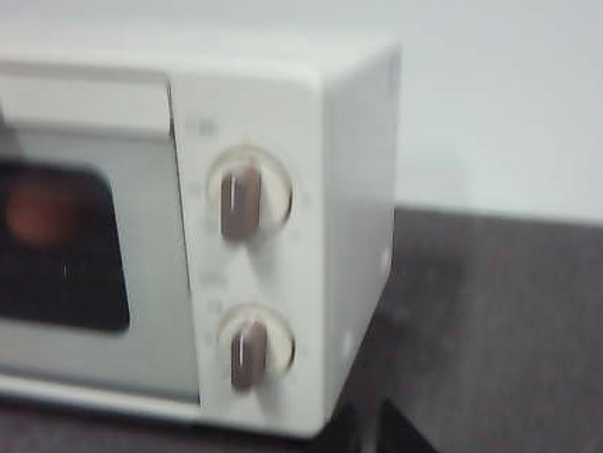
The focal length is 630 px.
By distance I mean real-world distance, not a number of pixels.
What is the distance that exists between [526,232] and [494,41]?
0.195m

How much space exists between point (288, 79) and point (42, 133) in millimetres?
115

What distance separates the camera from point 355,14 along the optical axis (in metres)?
0.659

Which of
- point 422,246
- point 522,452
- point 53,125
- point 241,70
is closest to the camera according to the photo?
point 241,70

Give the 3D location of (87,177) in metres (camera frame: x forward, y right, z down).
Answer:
(0.295, -0.094, -0.021)

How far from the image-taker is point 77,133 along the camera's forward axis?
0.286m

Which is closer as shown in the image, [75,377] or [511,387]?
[75,377]

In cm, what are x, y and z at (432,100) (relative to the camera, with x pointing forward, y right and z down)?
(66.6, 13.8, -13.3)

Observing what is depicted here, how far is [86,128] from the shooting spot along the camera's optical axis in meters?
0.284

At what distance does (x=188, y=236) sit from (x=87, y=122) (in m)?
0.063

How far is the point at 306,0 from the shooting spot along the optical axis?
0.669 m

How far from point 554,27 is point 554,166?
0.138 meters

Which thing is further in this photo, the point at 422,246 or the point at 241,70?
the point at 422,246

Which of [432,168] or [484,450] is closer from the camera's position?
[484,450]

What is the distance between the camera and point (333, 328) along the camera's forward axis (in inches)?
11.75

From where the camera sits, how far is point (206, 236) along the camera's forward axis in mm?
284

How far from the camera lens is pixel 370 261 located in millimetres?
374

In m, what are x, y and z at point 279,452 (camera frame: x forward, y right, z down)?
(0.335, -0.012, 0.121)

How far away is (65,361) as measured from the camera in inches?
13.35

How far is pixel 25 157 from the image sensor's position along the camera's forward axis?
0.299m

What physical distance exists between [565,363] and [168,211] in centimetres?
28.6

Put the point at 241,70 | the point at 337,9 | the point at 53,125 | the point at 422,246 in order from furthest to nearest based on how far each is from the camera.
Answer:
the point at 337,9, the point at 422,246, the point at 53,125, the point at 241,70
